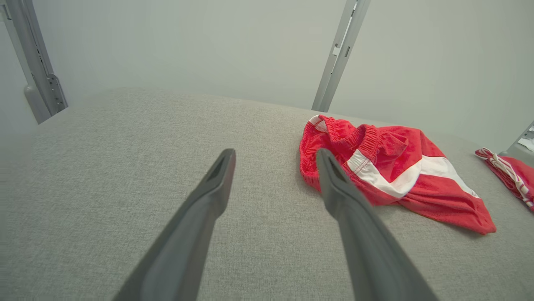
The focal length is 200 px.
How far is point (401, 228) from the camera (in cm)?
25.1
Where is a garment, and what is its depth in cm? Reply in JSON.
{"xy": [388, 171], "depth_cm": 25.3}
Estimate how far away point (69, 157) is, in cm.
24.6
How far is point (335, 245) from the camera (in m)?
0.218
